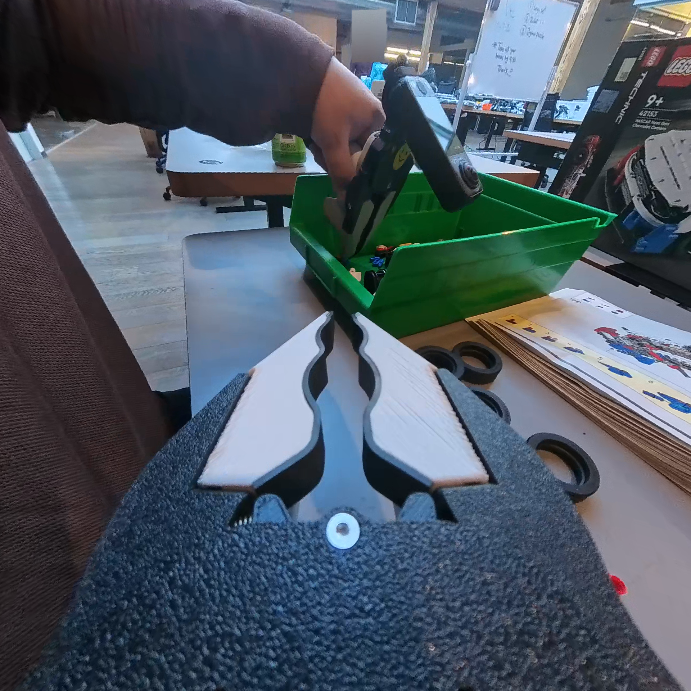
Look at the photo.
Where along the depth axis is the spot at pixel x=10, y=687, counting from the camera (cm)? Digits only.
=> 10.9
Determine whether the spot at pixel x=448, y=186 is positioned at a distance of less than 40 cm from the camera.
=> yep
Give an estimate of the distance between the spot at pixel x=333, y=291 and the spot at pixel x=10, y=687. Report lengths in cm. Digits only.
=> 27.6
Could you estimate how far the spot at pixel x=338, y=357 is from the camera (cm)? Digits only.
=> 26.5
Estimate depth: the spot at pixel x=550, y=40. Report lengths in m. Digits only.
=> 2.395
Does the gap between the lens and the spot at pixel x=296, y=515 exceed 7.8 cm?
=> yep
